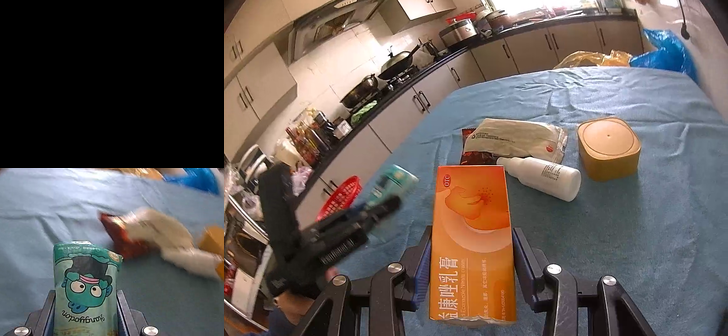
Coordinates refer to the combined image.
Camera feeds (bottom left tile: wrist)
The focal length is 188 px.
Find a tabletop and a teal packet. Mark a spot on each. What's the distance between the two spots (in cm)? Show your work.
Tabletop: at (14, 239), depth: about 22.7 cm
Teal packet: at (86, 297), depth: about 10.2 cm
Offset in the image plane: about 9.9 cm
Depth offset = 22.7 - 10.2 = 12.5 cm
Distance = sqrt(offset in the image plane^2 + depth offset^2) = sqrt(9.9^2 + 12.5^2) = 15.9 cm
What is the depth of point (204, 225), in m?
0.330
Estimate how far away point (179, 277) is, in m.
0.209
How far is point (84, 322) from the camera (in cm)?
9.4
